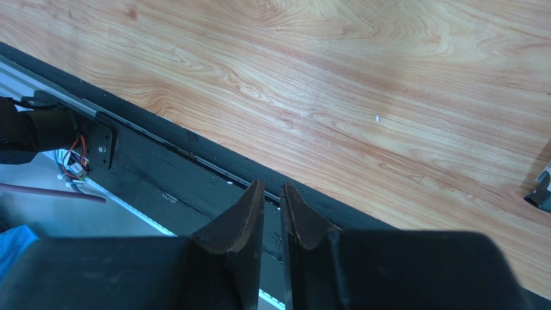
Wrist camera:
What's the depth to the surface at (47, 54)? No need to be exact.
Looks like 46cm.
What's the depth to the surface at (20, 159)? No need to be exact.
Looks like 38cm.
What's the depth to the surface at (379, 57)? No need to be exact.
Looks like 25cm.
